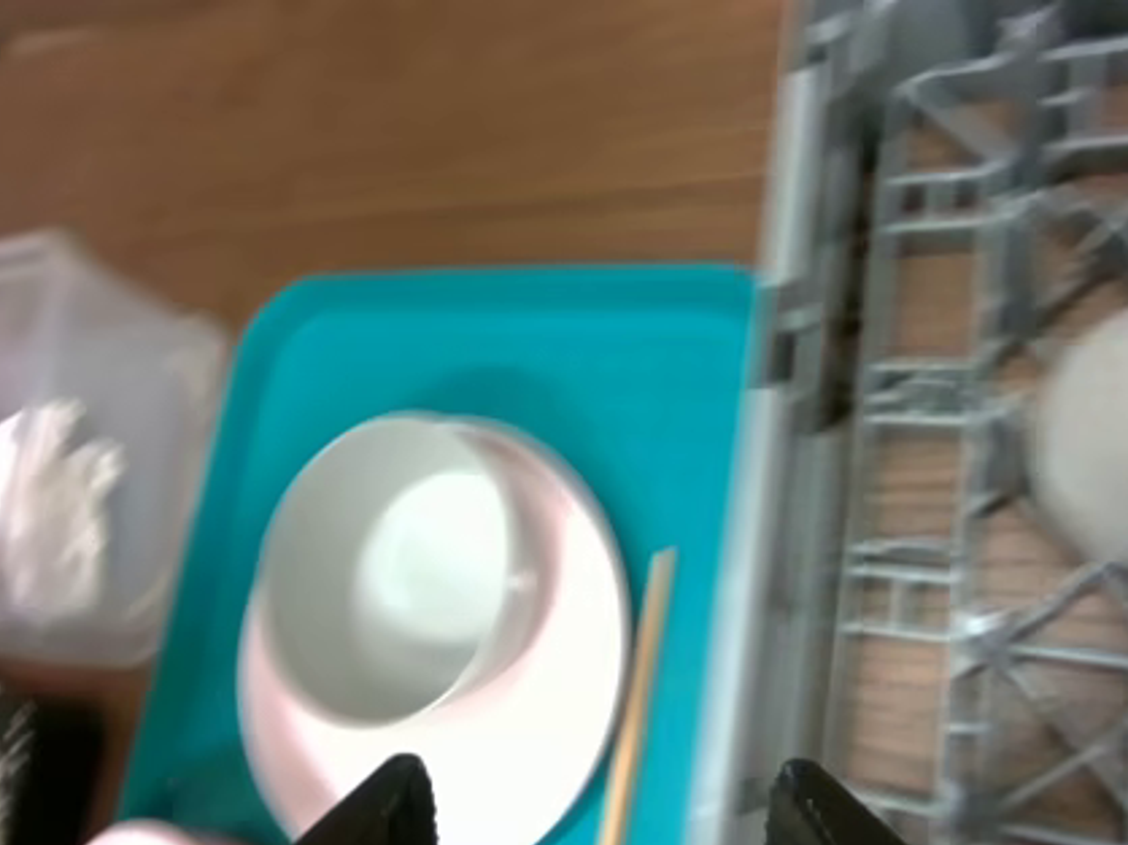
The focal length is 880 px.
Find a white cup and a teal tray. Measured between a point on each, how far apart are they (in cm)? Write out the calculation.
White cup: at (398, 570), depth ≈ 38.3 cm
Teal tray: at (589, 352), depth ≈ 37.3 cm
Gap in the image plane ≈ 12.6 cm
Depth gap = 38.3 - 37.3 = 1.0 cm
Total distance = √(gap in the image plane² + depth gap²) = √(12.6² + 1.0²) = 12.6 cm
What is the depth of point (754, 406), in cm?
22.8
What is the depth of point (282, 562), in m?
0.36
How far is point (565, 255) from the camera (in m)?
0.40
